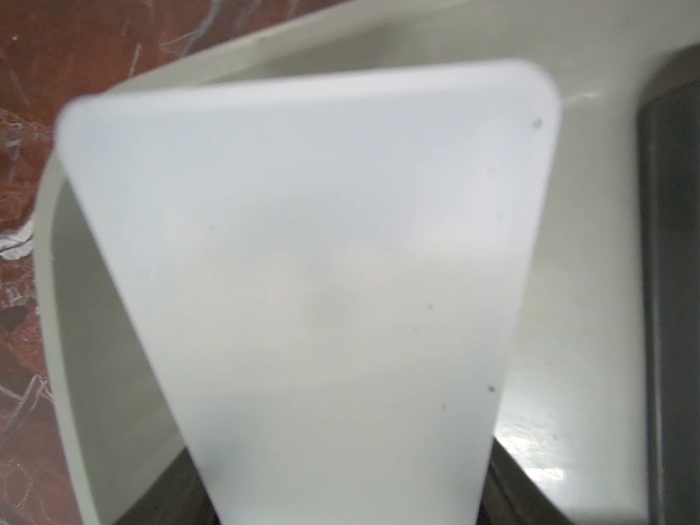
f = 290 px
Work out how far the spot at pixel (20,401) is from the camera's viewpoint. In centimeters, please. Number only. 20.3
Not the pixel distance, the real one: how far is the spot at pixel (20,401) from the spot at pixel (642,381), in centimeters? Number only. 37.4
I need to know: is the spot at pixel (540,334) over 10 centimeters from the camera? Yes
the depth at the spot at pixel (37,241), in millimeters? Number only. 109
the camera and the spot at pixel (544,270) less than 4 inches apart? No
